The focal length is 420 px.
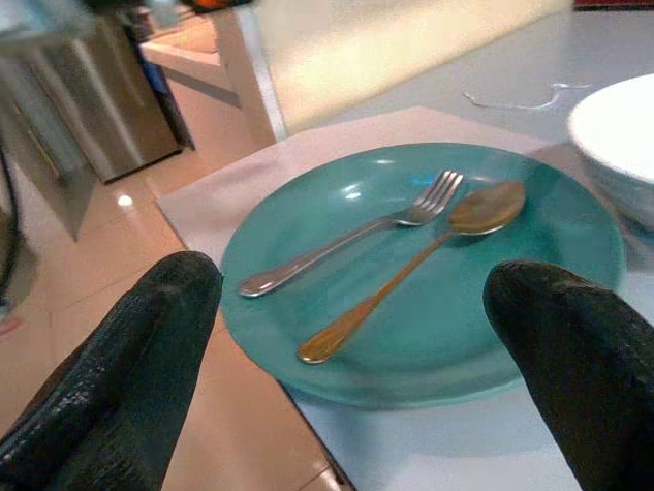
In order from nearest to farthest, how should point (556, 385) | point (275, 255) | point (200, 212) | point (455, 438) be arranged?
point (556, 385), point (455, 438), point (275, 255), point (200, 212)

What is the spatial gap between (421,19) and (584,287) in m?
0.592

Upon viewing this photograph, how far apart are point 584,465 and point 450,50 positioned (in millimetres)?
650

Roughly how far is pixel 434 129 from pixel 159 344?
41.8 centimetres

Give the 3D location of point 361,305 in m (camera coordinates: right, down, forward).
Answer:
(0.017, 0.031, 0.215)

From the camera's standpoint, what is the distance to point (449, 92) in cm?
52.2

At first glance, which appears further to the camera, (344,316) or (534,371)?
(344,316)

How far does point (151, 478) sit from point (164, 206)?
39.9 centimetres

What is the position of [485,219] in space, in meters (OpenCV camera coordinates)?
(0.093, -0.015, 0.246)

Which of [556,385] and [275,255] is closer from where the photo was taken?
[556,385]

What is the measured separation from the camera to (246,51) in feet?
1.562

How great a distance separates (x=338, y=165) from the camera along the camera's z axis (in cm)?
32.4

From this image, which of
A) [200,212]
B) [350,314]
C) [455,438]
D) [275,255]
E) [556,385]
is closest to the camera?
[556,385]

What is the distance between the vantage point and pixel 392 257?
0.263m

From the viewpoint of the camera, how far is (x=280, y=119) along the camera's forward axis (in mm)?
520

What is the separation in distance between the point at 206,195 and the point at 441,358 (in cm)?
30.8

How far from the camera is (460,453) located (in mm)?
173

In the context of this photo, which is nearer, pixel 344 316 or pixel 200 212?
pixel 344 316

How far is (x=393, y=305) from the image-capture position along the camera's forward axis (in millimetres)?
231

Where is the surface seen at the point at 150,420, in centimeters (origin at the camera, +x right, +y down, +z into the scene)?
(-2.8, 2.8, 6.7)

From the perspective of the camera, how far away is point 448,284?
0.771ft

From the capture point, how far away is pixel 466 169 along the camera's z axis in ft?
0.974
